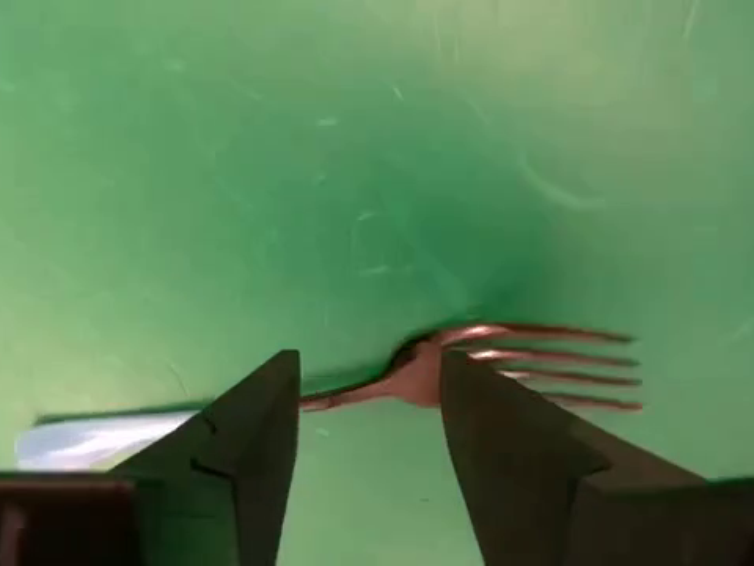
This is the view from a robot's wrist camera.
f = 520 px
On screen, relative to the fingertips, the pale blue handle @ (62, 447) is lower.
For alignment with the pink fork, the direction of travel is right.
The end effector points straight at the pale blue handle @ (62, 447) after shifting 10.1 centimeters to the left and 5.8 centimeters down.
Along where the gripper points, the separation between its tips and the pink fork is 2.4 centimeters.
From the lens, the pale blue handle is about 17.6 centimeters away.
